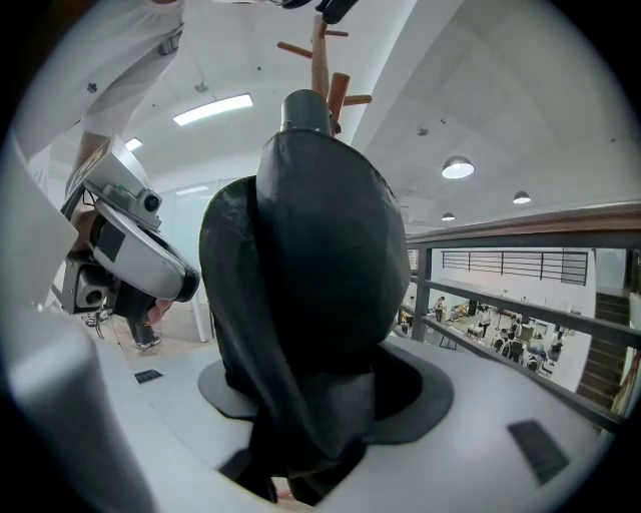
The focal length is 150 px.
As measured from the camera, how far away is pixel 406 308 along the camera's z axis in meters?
0.80

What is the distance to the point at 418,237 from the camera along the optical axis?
2.312 feet

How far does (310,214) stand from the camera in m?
0.07

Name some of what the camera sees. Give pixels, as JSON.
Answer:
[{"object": "umbrella", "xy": [309, 249]}]

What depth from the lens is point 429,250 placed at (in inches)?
25.30
